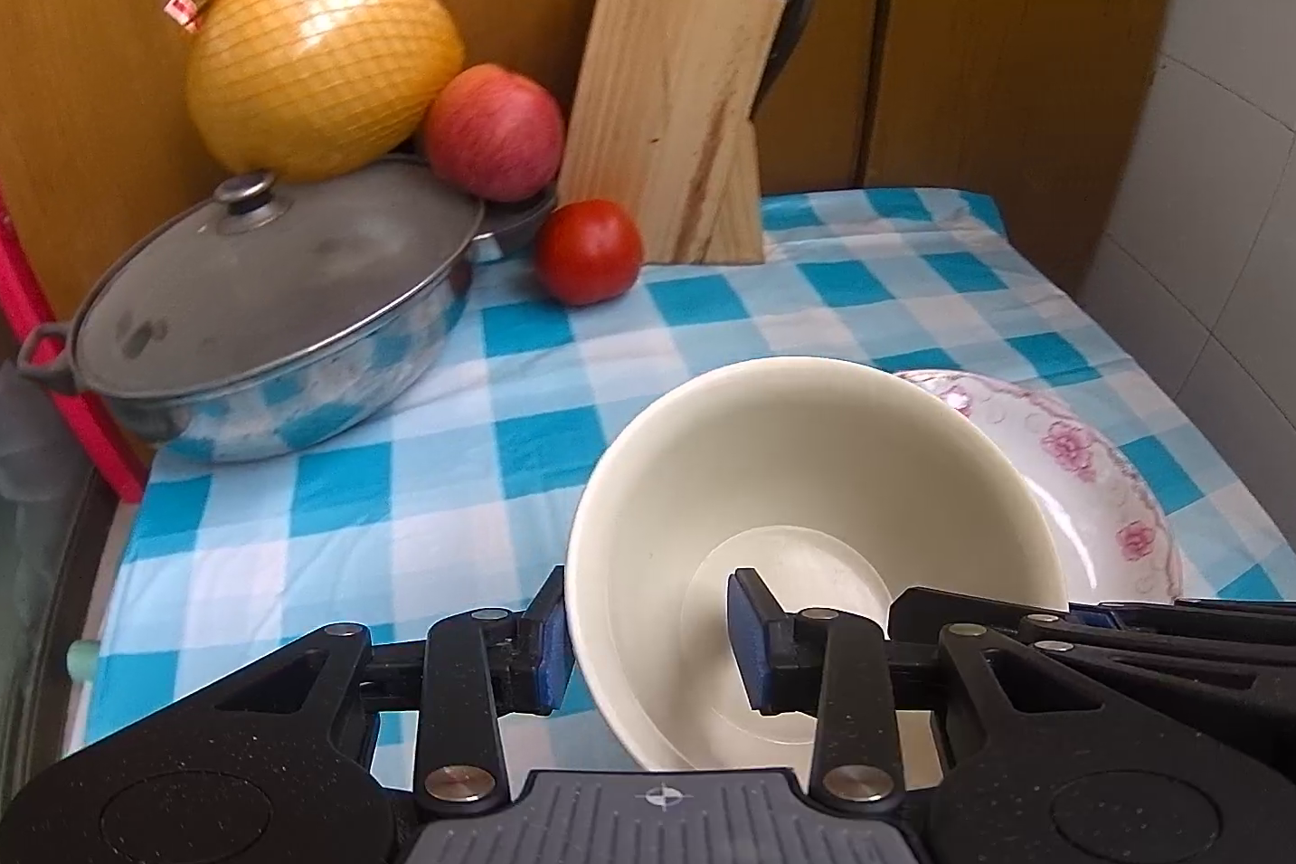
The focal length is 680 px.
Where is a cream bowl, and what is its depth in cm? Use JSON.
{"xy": [810, 486], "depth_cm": 17.7}
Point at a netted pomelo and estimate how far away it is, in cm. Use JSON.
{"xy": [326, 61], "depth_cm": 27.1}
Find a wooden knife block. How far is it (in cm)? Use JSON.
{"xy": [675, 124], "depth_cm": 39.4}
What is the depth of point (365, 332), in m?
0.278
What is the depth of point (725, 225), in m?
0.447
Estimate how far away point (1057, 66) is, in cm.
49.7
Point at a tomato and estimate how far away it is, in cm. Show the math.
Pixel: (589, 251)
Opposite edges: (534, 261), (643, 244)
Span in the image = sqrt((643 - 534)**2 + (261 - 244)**2) = 110 px
Physical span ~ 6.8 cm
Depth = focal length * physical span / span in the image = 680 * 6.8 / 110 = 42.0 cm
